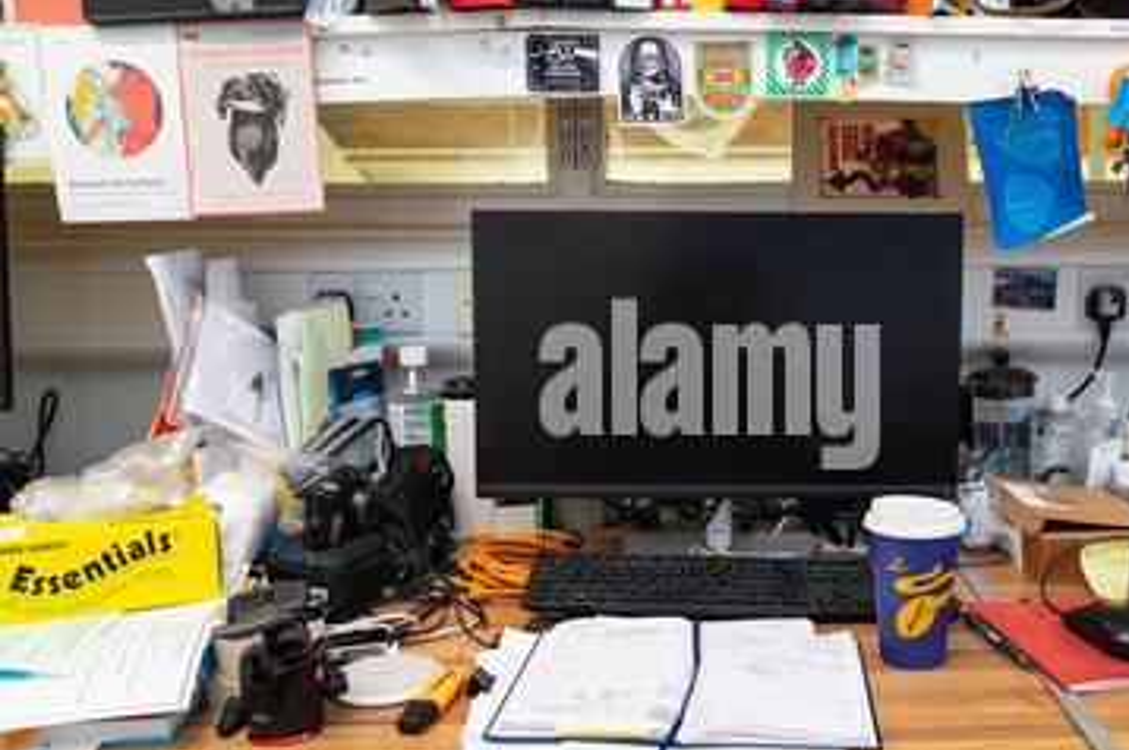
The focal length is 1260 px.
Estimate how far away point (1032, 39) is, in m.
1.337
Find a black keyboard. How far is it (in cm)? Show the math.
Position in the image: (704, 587)
Endpoints: (528, 584), (871, 590)
Apparent size = sqrt((871 - 528)^2 + (590 - 584)^2) = 343 px
Physical size ≈ 32.9 cm
Distance = focal length * physical size / apparent size = 1260 * 32.9 / 343 = 120.9 cm
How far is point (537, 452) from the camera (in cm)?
130.4
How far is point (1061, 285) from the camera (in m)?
1.571
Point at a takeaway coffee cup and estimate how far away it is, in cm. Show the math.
Position in the image: (912, 575)
Endpoints: (912, 496), (916, 669)
Apparent size = sqrt((916 - 912)^2 + (669 - 496)^2) = 173 px
Physical size ≈ 14.7 cm
Distance = focal length * physical size / apparent size = 1260 * 14.7 / 173 = 107.1 cm
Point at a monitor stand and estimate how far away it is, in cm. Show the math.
Position in the image: (720, 540)
Endpoints: (625, 537), (815, 540)
Apparent size = sqrt((815 - 625)^2 + (540 - 537)^2) = 190 px
Physical size ≈ 20.2 cm
Distance = focal length * physical size / apparent size = 1260 * 20.2 / 190 = 134.0 cm
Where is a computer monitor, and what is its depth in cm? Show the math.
Position in the image: (714, 351)
Endpoints: (474, 357), (960, 357)
Apparent size = 960 - 474 = 486 px
Physical size ≈ 50.7 cm
Distance = focal length * physical size / apparent size = 1260 * 50.7 / 486 = 131.4 cm
